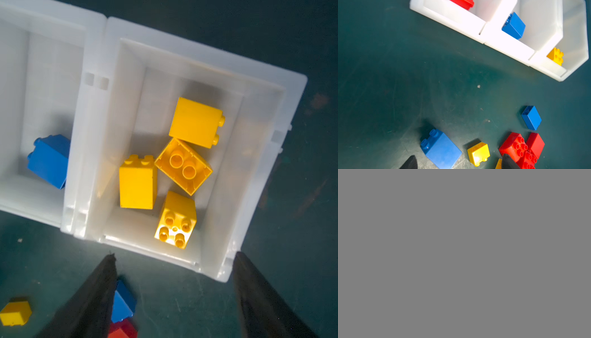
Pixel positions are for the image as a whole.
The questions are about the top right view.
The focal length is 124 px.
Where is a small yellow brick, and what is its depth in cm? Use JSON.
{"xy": [478, 153], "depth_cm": 19.1}
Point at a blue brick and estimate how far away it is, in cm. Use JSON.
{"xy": [441, 150], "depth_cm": 15.0}
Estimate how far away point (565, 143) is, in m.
0.328
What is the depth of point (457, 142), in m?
0.192
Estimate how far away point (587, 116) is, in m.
0.403
